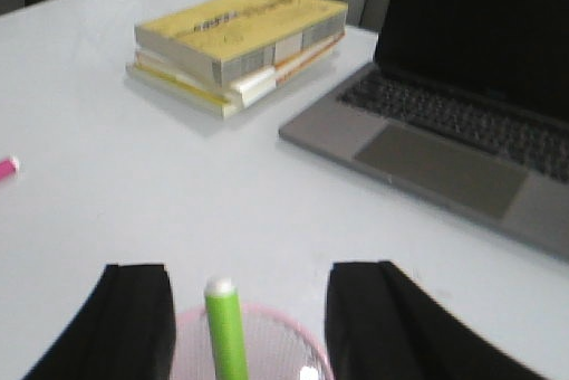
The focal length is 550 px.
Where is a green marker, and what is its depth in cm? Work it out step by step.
Location: (229, 301)
Edge pixels: (214, 360), (244, 356)
Span in the image = √((244 - 214)² + (360 - 356)²) = 30 px
Actual span ≈ 1.1 cm
Depth = focal length × actual span / span in the image = 550 × 1.1 / 30 = 20.2 cm
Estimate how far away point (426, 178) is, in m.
0.49
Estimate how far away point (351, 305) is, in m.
0.10
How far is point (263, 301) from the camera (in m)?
0.40
